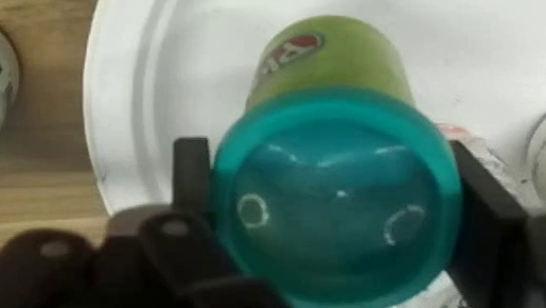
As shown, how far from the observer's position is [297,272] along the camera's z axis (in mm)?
164

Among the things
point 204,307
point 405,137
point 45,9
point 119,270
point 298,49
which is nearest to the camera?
point 204,307

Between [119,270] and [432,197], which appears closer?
[119,270]

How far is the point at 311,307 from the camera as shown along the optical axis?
161 mm

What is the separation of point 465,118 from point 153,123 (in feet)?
0.331

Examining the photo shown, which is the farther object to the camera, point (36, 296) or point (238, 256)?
point (238, 256)

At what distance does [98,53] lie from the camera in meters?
0.221

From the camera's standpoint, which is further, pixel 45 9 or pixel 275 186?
pixel 45 9

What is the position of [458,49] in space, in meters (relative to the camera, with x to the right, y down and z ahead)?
(0.056, -0.033, 0.247)

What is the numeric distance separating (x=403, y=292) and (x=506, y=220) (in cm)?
3.0

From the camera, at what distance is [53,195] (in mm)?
272

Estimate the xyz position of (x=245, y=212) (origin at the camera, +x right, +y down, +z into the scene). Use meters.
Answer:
(-0.006, 0.012, 0.162)

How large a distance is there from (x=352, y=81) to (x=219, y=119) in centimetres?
10.3

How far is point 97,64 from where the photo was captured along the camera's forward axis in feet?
0.733

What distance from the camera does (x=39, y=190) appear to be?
271mm

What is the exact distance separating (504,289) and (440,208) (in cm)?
2.1

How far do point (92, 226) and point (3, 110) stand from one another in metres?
0.070

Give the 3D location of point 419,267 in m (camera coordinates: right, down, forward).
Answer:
(0.028, 0.022, 0.158)

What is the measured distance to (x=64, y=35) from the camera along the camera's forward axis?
0.238 meters

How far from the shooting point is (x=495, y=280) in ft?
0.465

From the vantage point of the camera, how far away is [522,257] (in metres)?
0.128

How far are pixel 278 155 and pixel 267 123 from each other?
1.1 cm

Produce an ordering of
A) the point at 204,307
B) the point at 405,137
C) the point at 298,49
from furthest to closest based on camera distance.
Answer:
the point at 298,49
the point at 405,137
the point at 204,307
